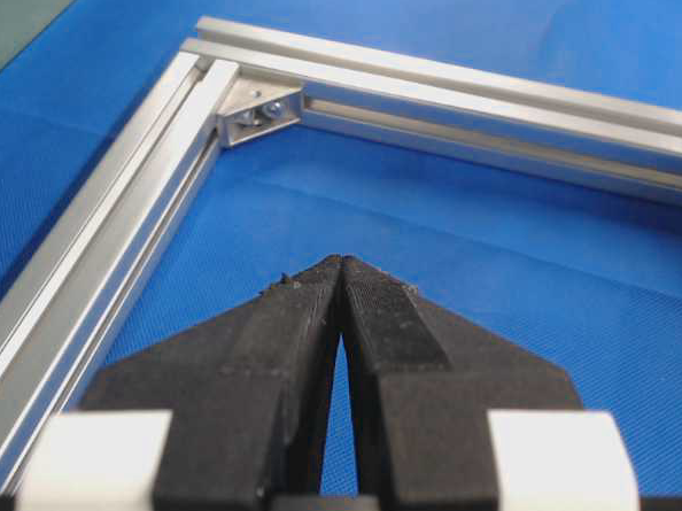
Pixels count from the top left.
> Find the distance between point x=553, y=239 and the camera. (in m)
approx. 0.296 m
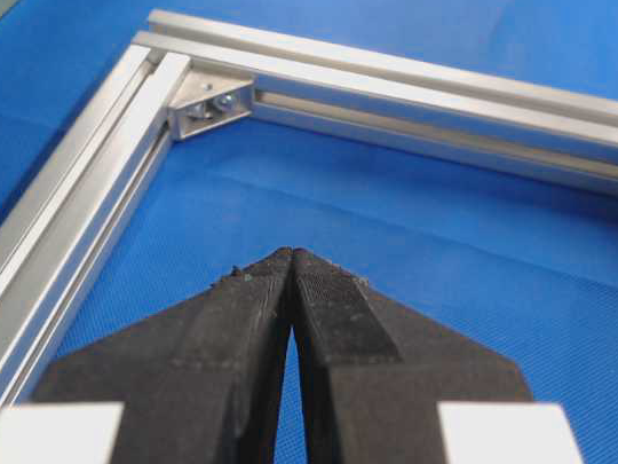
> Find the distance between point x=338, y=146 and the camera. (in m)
approx. 0.326 m
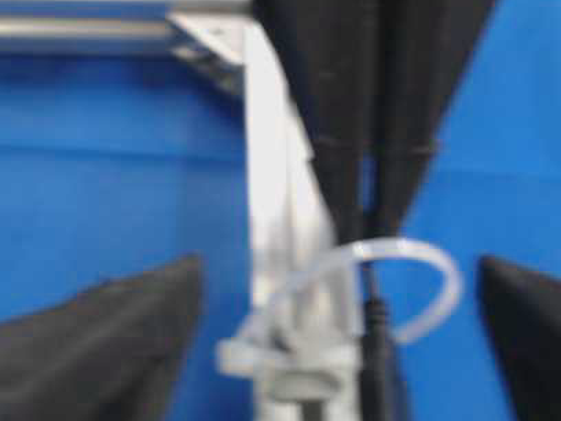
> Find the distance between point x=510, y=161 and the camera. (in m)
approx. 0.319 m
